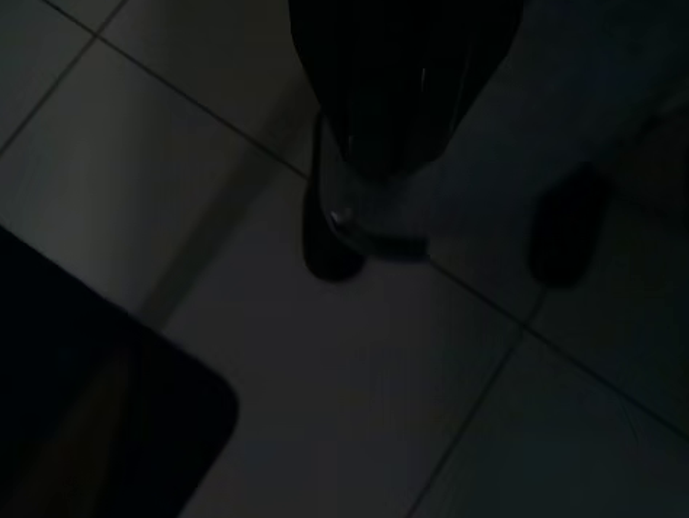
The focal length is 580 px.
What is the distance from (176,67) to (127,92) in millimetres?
64

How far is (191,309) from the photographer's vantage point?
0.635 meters

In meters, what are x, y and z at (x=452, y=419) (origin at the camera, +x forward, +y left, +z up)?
(0.639, -0.119, -0.176)

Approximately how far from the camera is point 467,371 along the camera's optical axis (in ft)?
2.104

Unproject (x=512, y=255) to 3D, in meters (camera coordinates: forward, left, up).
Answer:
(0.646, -0.187, 0.005)

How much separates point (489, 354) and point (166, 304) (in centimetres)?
36.1

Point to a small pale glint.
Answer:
[333, 216]

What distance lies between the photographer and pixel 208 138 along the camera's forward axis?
650 millimetres

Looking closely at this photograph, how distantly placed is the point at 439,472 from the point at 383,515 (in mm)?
78

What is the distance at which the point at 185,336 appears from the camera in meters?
0.633

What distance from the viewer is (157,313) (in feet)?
2.076

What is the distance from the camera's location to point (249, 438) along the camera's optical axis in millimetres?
631

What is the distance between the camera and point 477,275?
2.112 ft

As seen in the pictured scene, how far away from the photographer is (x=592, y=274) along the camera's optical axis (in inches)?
25.46

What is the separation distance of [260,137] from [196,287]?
0.183 metres
